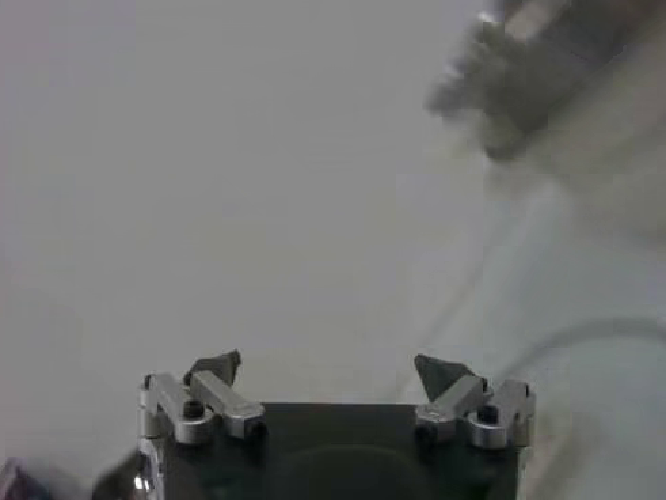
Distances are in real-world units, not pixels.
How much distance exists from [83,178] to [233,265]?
260 mm

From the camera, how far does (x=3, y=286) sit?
0.665m

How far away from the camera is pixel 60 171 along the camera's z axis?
645 mm

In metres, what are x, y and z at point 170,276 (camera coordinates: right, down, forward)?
(-0.249, 0.040, 0.668)

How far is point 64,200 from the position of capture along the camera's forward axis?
2.136ft

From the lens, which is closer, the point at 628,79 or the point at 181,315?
the point at 628,79

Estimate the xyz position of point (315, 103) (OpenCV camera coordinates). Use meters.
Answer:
(-0.026, -0.212, 0.649)

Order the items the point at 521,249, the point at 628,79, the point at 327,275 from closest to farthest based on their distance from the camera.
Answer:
the point at 628,79
the point at 521,249
the point at 327,275

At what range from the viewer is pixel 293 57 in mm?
641

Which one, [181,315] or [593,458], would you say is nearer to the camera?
[593,458]

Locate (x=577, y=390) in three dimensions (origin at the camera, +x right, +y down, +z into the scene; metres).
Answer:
(0.207, 0.119, 0.386)

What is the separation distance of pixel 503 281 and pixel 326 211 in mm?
266

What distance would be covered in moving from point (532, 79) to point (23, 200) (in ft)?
2.282

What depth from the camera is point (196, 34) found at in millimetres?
631

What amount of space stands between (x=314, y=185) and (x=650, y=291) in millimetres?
426

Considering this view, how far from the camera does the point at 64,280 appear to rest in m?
0.666

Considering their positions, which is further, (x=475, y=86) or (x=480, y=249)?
(x=480, y=249)

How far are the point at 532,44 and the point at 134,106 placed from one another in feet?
1.811

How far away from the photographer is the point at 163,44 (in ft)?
2.069

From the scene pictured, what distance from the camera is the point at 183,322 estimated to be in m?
0.677

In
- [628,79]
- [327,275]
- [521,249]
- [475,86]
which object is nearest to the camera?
[628,79]

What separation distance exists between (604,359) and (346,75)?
0.482 metres

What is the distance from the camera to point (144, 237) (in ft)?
2.167
